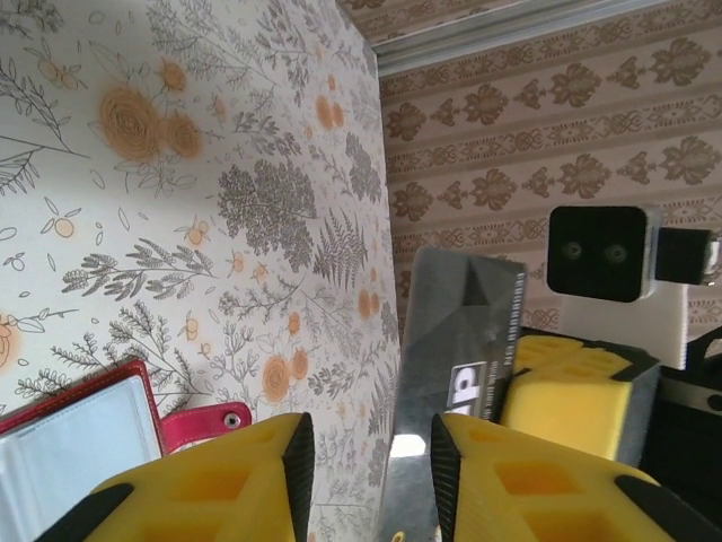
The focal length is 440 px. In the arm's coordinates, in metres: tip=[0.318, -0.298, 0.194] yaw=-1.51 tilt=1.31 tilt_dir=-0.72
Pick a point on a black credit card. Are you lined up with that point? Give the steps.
Black credit card: pixel (452, 360)
Where the gripper would land if lowered straight down: left of the image
Error right in the image ≈ 0.023 m
Error up in the image ≈ 0.016 m
Image right, in the arm's axes = (cos(yaw), sin(yaw)) = (cos(-1.51), sin(-1.51)) = (0.061, -0.998)
Image up, in the arm's axes = (-sin(yaw), cos(yaw)) = (0.998, 0.061)
Move = error right × image right + error up × image up = 0.023 × (0.061, -0.998) + 0.016 × (0.998, 0.061) = (0.017, -0.022) m
Target = tip + move = (0.318, -0.298) + (0.017, -0.022) = (0.335, -0.320) m
Distance to move = √(0.017² + (-0.022)²) = 0.028 m
Lined up (within 0.02 m)? 0.028 ≥ 0.02, so no
